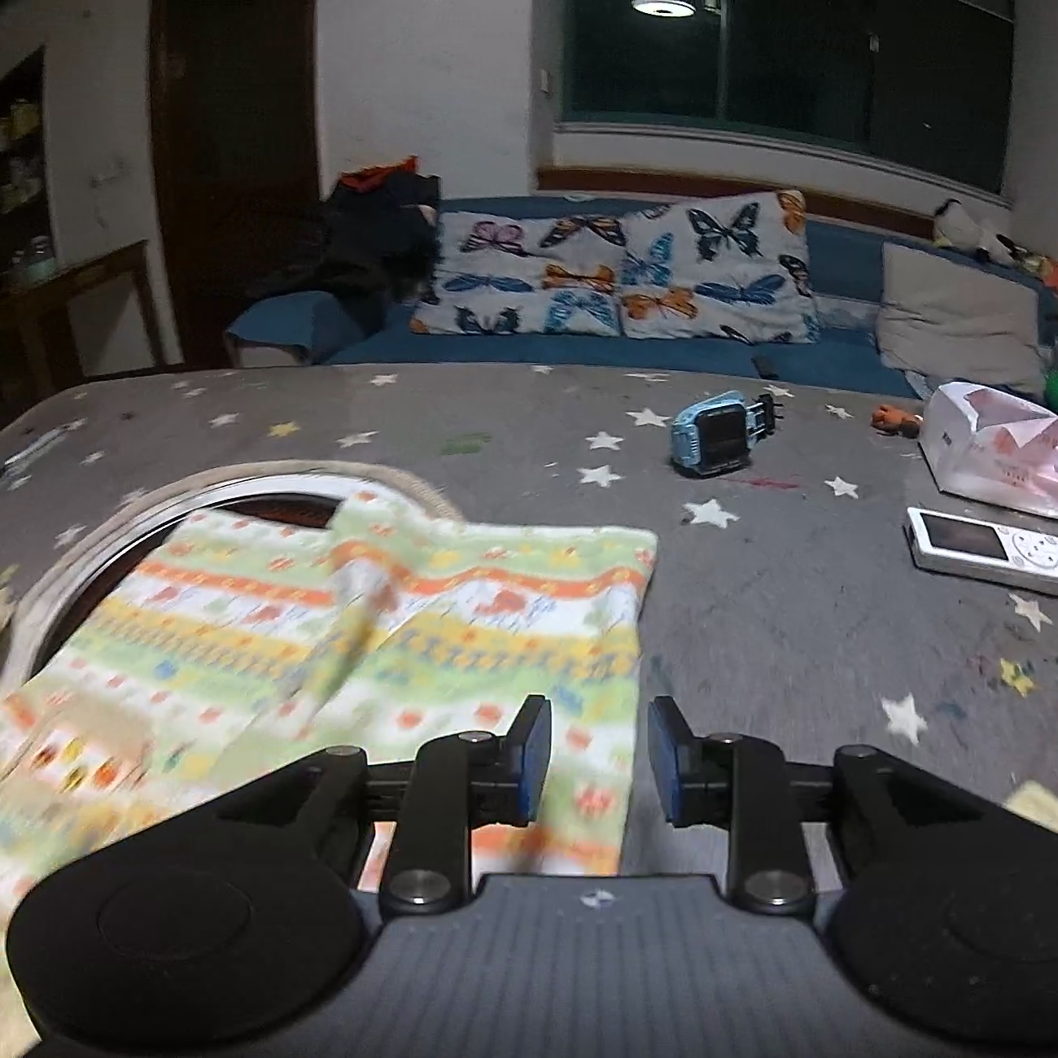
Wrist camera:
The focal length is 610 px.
To pick up the blue toy watch, how wide is it across? Tell me briefly. Not visible? Then just say absent.
=> The width across the blue toy watch works out to 4.9 centimeters.
Give the pixel coordinates of the grey star-print table. Not visible? Then just say absent.
=> (802, 587)
